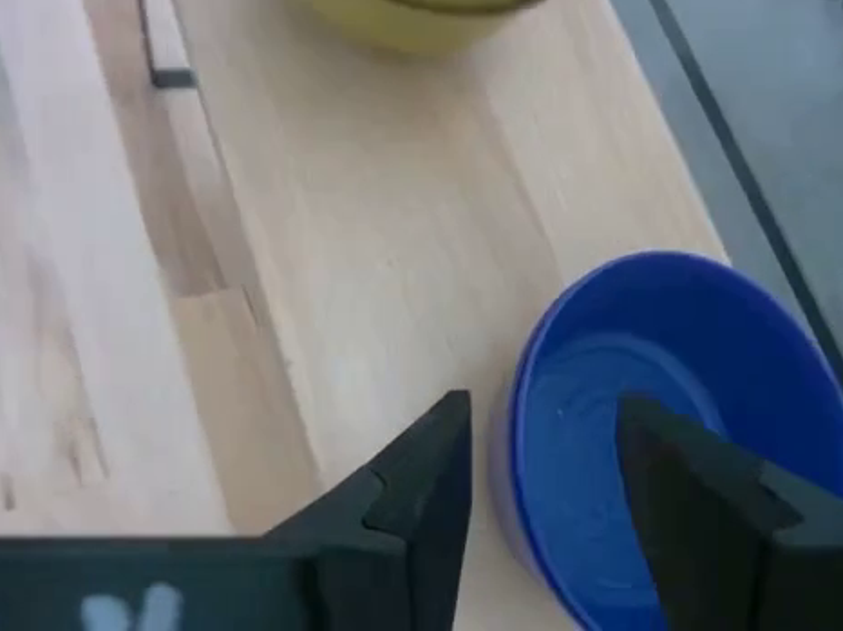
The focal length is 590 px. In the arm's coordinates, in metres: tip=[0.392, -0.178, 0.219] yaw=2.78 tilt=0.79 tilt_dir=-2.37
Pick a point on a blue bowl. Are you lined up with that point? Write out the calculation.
Blue bowl: at (758, 378)
Going straight down, the gripper lands at: (340, 475)
Error right in the image ~ 0.114 m
Error up in the image ~ 0.026 m
Image right, in the arm's axes = (cos(yaw), sin(yaw)) = (cos(2.78), sin(2.78)) = (-0.935, 0.354)
Image up, in the arm's axes = (-sin(yaw), cos(yaw)) = (-0.354, -0.935)
Move = error right * image right + error up * image up = 0.114 * (-0.935, 0.354) + 0.026 * (-0.354, -0.935) = (-0.116, 0.016) m
Target = tip + move = (0.392, -0.178) + (-0.116, 0.016) = (0.276, -0.162) m
Length of the move = sqrt((-0.116)**2 + 0.016**2) = 0.117 m
Lined up (within 0.02 m)? 0.117 >= 0.02, so no
